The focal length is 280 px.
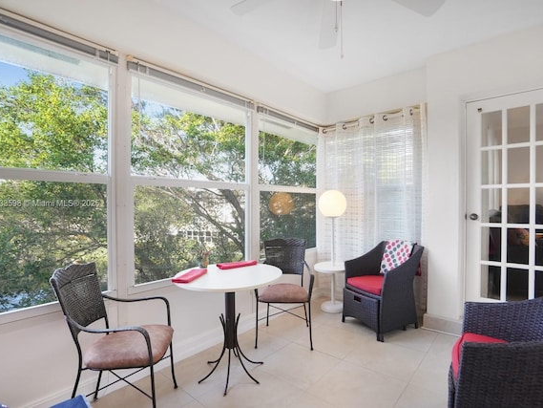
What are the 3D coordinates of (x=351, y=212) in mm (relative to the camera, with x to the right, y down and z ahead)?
(1033, 109, 3538)

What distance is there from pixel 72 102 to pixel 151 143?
542 millimetres

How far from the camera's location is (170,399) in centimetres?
183

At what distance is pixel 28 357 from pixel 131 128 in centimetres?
153

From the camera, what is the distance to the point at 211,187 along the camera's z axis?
2.62 m

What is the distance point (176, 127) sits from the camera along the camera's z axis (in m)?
2.40

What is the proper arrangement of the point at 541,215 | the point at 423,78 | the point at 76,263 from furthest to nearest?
the point at 423,78, the point at 541,215, the point at 76,263

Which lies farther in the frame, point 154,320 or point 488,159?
point 488,159

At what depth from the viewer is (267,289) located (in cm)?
259

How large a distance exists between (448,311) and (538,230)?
107cm

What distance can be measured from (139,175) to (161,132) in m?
0.40

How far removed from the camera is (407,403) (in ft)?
5.59

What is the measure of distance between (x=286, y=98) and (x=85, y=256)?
250 centimetres

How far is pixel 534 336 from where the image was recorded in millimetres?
1439

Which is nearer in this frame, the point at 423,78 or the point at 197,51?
the point at 197,51

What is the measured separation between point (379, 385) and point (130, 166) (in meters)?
2.34

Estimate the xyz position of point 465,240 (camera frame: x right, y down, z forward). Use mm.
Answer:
(1925, 359, 2684)

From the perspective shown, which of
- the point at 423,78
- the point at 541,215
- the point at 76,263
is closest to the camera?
the point at 76,263

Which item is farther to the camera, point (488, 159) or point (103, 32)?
point (488, 159)

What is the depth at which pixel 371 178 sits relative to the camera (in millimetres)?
3355

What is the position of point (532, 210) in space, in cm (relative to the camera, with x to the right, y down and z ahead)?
(229, 6, 234)

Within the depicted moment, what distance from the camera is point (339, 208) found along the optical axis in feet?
10.6

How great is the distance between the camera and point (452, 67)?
264 cm
